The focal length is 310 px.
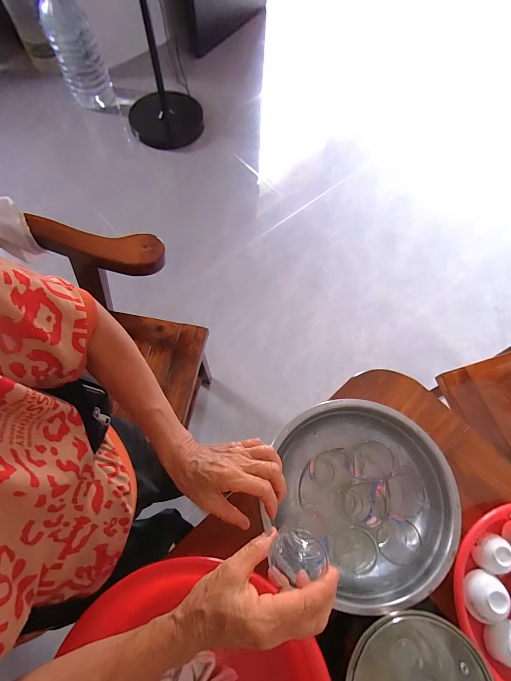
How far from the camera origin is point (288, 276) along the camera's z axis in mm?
1547

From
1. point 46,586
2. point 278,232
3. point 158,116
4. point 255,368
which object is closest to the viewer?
point 46,586

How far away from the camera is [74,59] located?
5.928 feet

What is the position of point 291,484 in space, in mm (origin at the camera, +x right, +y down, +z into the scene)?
(56, 230, 452)

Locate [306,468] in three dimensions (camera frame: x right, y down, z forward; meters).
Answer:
(0.079, 0.205, 0.455)

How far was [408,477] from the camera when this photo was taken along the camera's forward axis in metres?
0.423

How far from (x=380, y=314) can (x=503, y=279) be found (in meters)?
0.699

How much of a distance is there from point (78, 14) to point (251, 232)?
50.32 inches

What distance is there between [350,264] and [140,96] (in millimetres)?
1668

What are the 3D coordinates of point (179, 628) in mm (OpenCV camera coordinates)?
(-62, 235, 215)

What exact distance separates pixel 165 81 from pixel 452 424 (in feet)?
7.858

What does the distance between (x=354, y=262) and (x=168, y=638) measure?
1633mm

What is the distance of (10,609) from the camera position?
213 mm

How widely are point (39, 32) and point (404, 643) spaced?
9.302 feet

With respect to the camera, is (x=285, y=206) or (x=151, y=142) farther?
(x=151, y=142)

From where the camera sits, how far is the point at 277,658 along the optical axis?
352 millimetres

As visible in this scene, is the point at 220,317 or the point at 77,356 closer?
the point at 77,356

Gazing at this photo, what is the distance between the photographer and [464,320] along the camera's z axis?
1472 millimetres

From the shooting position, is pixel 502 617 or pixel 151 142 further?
pixel 151 142

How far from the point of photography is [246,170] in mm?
1823

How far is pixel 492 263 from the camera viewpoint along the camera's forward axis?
1.693 meters

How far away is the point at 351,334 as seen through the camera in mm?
1433

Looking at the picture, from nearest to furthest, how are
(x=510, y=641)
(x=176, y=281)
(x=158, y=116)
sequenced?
(x=510, y=641)
(x=176, y=281)
(x=158, y=116)
